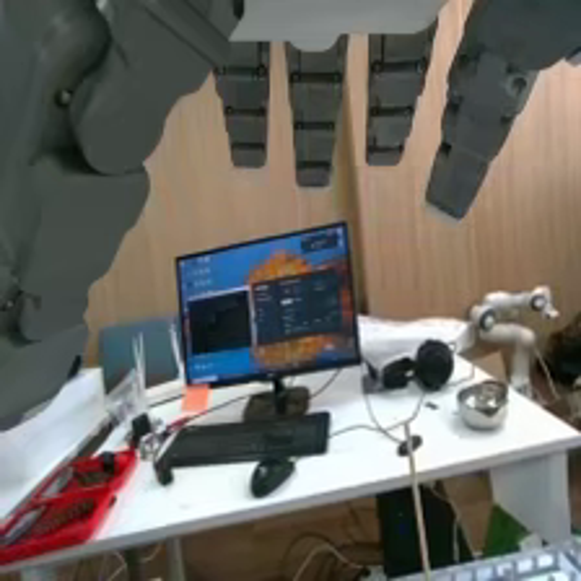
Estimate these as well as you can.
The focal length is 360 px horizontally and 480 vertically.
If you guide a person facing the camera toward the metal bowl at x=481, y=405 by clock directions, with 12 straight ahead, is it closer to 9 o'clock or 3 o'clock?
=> 9 o'clock
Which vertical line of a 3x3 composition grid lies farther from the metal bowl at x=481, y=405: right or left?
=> left
